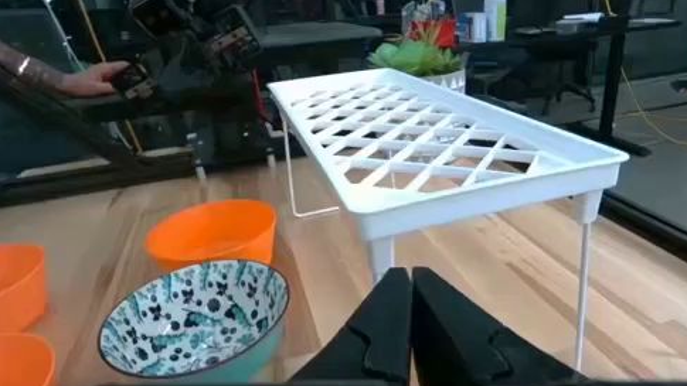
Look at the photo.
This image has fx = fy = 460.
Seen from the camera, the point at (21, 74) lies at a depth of 64.6 cm.
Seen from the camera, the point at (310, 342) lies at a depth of 34.4 cm.
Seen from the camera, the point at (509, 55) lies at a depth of 400.7 cm.
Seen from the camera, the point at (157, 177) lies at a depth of 73.0 cm.
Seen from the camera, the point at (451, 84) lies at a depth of 62.2 cm.
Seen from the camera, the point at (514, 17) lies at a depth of 368.9 cm.
